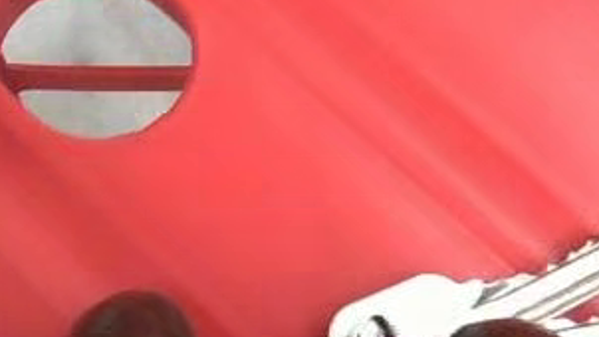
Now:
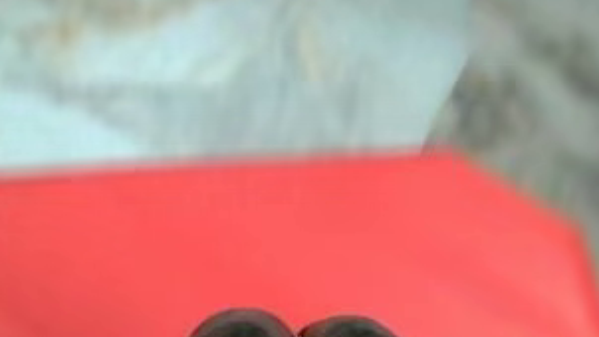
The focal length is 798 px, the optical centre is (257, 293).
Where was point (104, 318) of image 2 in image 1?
out of view
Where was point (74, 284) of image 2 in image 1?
out of view
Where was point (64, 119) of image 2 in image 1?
out of view
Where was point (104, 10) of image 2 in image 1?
out of view
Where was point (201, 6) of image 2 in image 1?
out of view
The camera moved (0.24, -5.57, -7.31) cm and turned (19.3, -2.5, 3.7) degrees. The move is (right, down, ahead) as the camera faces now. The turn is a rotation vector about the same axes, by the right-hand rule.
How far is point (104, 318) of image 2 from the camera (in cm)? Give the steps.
Match in image 1: out of view, so can't triangulate
Estimated depth ≈ 23.5 cm
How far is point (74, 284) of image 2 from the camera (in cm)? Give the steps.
Match in image 1: out of view, so can't triangulate
Estimated depth ≈ 24.1 cm
